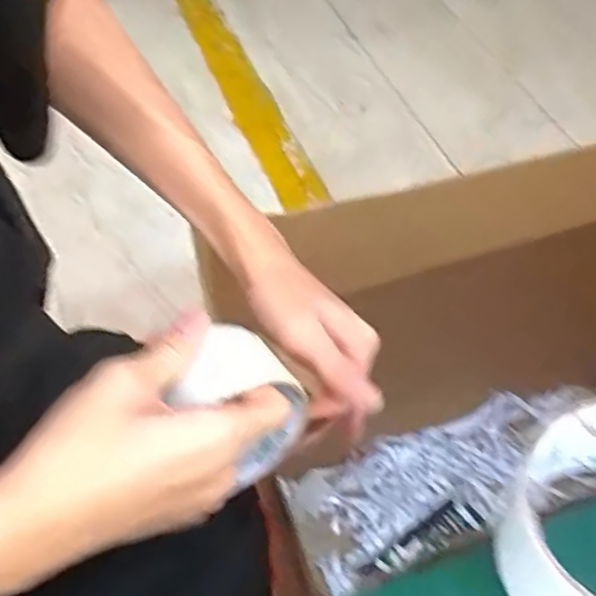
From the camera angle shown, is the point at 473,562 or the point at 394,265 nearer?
the point at 473,562

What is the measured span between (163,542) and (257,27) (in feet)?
5.711

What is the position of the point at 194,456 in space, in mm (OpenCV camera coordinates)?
(-45, 69, 281)

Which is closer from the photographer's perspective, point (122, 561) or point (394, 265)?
point (122, 561)

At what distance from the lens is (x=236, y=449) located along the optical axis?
0.960ft

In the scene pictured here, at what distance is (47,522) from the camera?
0.255 meters

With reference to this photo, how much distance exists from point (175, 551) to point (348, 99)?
4.726 feet

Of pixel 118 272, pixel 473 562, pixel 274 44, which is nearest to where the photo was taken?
pixel 473 562

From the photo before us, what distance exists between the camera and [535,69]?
1683 millimetres

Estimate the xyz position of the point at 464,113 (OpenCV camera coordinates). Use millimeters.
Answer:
(386, -413, 1608)

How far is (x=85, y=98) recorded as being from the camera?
1.353 feet

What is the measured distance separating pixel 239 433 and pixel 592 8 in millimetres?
2005

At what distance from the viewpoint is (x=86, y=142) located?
153.8 cm

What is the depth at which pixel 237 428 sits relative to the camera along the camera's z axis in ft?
0.951

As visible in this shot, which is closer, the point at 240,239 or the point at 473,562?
the point at 473,562

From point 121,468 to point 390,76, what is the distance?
1614mm

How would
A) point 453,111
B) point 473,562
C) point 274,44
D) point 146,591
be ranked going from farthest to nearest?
point 274,44 → point 453,111 → point 146,591 → point 473,562

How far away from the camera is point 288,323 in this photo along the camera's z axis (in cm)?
38.4

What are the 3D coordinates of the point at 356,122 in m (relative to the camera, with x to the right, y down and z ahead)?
(0.139, -0.393, 1.623)

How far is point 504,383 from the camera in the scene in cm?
112.2

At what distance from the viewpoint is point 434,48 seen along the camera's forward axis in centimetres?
179.9

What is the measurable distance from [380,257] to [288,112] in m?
0.963

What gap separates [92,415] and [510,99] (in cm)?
154.5
